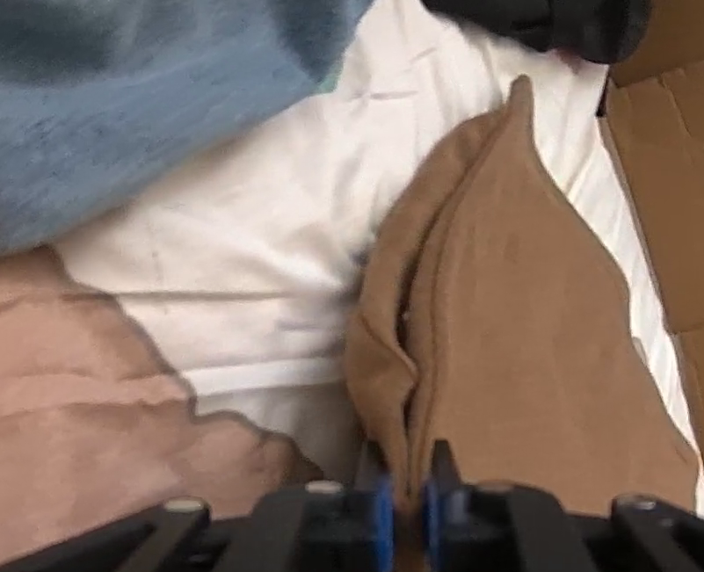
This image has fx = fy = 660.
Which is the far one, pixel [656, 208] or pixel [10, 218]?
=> Pixel [656, 208]
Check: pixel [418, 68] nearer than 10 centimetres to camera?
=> No
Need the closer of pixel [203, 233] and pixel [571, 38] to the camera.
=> Pixel [203, 233]
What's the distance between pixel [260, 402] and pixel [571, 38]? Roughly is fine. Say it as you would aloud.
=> Thirty-four centimetres
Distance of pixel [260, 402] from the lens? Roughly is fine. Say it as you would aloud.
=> Twenty centimetres
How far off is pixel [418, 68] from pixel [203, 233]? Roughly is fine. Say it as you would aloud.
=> Eighteen centimetres
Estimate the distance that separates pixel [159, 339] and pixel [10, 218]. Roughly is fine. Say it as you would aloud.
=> Six centimetres
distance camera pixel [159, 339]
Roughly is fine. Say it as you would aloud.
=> Eighteen centimetres
